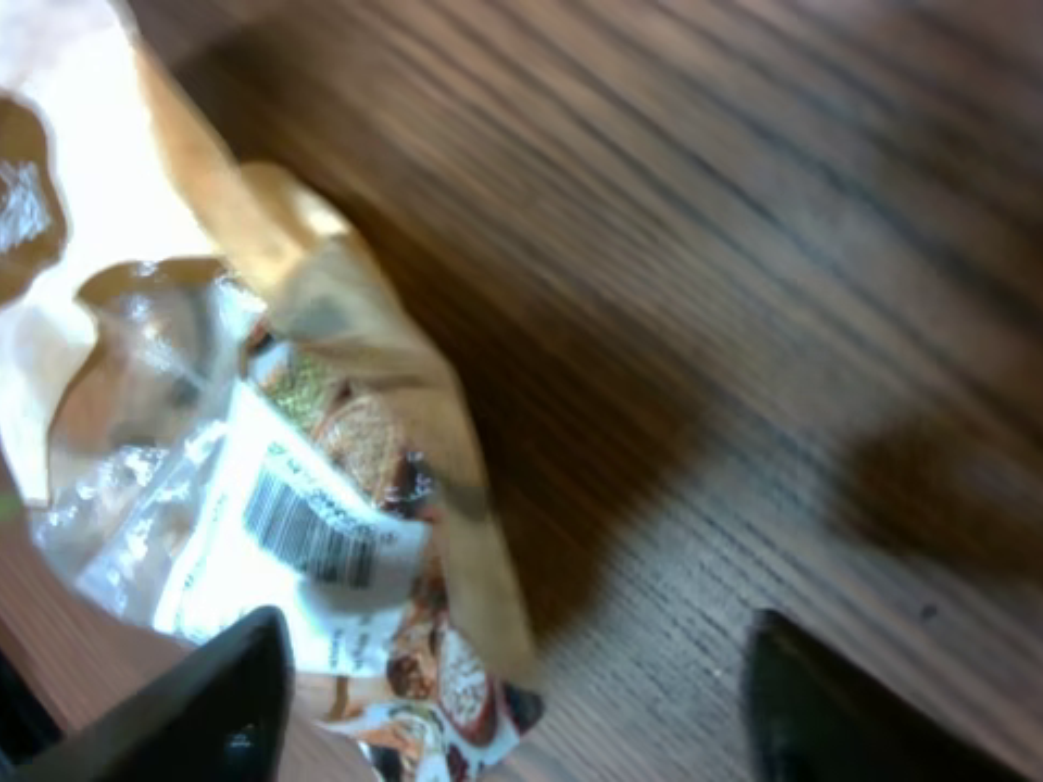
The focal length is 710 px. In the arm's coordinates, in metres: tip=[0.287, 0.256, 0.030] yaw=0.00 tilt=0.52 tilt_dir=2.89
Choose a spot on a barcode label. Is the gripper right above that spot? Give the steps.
Barcode label: pixel (337, 544)
Spot straight below the gripper: (617, 524)
Error right in the picture ≈ -0.035 m
Error up in the picture ≈ 0.003 m
Picture right, in the arm's axes = (cos(yaw), sin(yaw)) = (cos(0.00), sin(0.00)) = (1.000, 0.000)
Picture up, in the arm's axes = (-sin(yaw), cos(yaw)) = (0.000, 1.000)
Move = error right × picture right + error up × picture up = -0.035 × (1.000, 0.000) + 0.003 × (0.000, 1.000) = (-0.035, 0.003) m
New position = tip + move = (0.287, 0.256) + (-0.035, 0.003) = (0.252, 0.259) m
Distance to move = √((-0.035)² + 0.003²) = 0.035 m
Lined up (within 0.02 m)? 0.035 ≥ 0.02, so no
